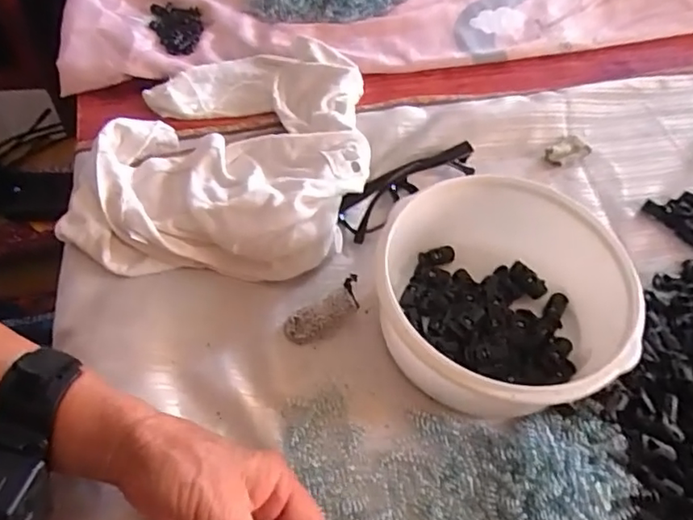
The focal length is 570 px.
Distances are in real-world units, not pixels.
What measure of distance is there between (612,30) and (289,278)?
49.5 cm

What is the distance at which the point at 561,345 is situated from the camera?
0.406 metres

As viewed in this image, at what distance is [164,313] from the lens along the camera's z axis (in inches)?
16.61

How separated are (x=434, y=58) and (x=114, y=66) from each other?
33.0cm

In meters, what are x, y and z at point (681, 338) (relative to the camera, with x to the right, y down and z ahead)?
(0.238, 0.056, 0.431)

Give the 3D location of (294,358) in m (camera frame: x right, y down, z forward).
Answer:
(-0.038, 0.071, 0.411)

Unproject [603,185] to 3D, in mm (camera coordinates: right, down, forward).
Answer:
(225, -66, 528)

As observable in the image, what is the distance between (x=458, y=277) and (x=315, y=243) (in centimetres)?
11.3

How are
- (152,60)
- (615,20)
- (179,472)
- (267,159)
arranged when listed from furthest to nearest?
(615,20)
(152,60)
(267,159)
(179,472)

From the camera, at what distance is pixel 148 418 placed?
0.982ft

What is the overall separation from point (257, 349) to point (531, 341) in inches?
7.52

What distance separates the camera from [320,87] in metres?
0.533

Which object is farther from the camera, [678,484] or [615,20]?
[615,20]

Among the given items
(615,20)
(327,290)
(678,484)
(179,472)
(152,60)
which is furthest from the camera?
(615,20)

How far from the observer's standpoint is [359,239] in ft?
1.544

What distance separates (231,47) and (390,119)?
0.669ft

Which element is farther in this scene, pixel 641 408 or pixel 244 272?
pixel 244 272

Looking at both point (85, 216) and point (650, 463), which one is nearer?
point (650, 463)

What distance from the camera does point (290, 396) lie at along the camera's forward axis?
1.282 feet

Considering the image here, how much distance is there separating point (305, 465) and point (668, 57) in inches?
23.58

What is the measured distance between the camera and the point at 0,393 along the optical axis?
0.987 feet

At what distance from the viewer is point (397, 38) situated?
2.142ft

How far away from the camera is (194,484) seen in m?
0.280
